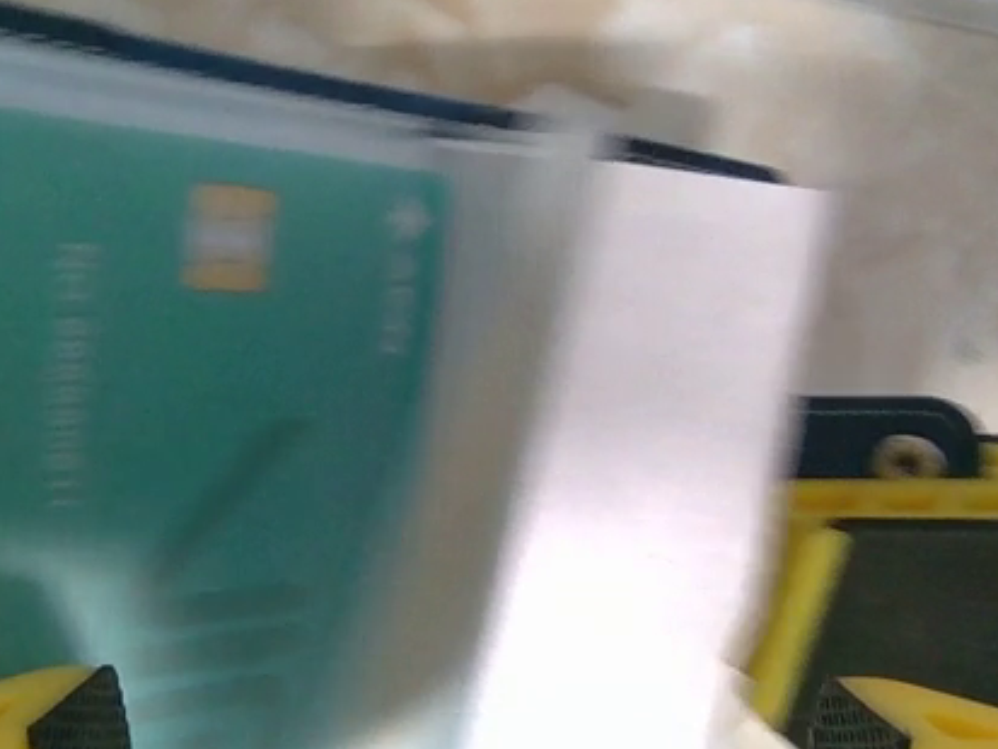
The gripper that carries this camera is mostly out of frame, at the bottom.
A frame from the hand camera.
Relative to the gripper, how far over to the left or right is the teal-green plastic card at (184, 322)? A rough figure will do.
left by 32 millimetres
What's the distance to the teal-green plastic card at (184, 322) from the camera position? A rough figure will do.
about 105 millimetres
